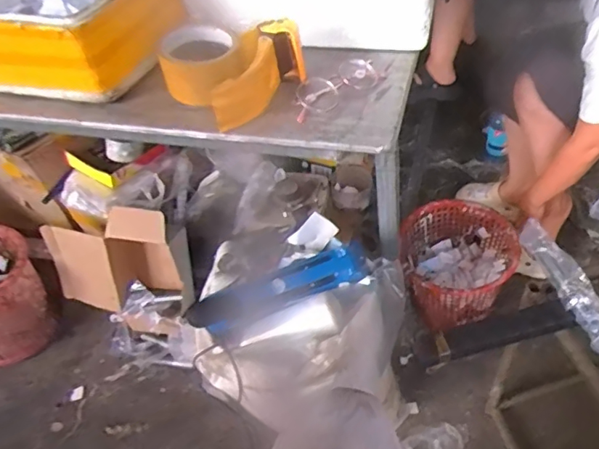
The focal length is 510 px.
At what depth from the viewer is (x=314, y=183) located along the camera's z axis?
49.29 inches

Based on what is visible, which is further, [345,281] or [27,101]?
[345,281]

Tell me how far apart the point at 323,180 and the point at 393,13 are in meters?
0.640

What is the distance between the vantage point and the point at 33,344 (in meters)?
1.397

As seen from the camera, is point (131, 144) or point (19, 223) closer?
point (131, 144)

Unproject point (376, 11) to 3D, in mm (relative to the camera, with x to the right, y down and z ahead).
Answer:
(102, -268, 647)

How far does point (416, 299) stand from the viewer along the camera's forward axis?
46.58 inches

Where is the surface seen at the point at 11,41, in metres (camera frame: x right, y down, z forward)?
(-0.304, -0.199, 0.637)

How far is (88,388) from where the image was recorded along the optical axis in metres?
1.321

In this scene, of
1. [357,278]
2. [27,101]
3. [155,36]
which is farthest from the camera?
[357,278]

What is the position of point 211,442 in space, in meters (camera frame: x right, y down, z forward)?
(-0.180, 0.478, 1.169)

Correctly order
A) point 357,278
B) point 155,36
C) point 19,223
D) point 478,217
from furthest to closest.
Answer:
point 19,223
point 478,217
point 357,278
point 155,36

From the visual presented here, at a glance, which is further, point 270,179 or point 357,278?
point 270,179

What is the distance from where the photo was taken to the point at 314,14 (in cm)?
68.1

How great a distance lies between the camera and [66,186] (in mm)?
1250

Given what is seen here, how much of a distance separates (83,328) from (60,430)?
0.261m

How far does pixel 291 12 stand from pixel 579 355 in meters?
0.611

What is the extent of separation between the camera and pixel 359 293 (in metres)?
0.911

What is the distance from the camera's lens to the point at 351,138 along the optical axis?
0.562m

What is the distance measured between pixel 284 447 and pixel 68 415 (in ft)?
2.900

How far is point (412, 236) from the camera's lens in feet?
4.043

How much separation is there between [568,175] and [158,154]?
947 millimetres

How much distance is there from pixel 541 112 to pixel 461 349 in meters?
0.620
